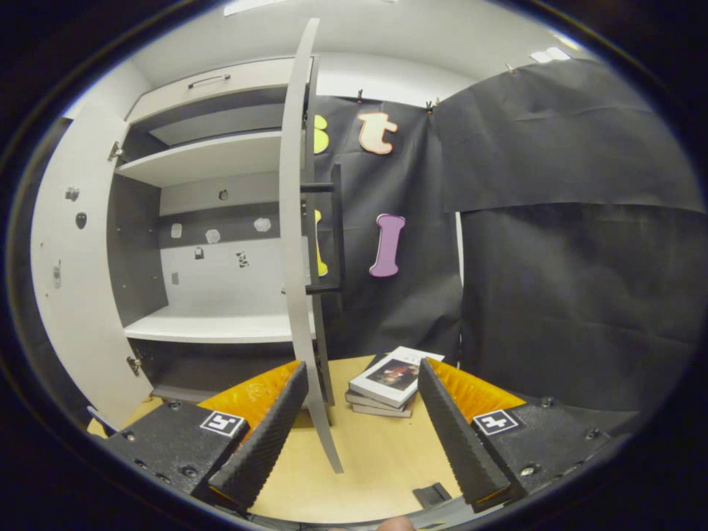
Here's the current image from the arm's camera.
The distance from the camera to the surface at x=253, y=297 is 25.1 inches.
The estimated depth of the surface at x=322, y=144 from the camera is 35.4 inches.
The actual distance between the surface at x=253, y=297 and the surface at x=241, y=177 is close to 15.9 inches.
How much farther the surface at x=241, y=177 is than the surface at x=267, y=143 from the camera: 7.1 inches.
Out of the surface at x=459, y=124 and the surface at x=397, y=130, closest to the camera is the surface at x=459, y=124.
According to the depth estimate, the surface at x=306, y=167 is 15.3 inches from the camera.
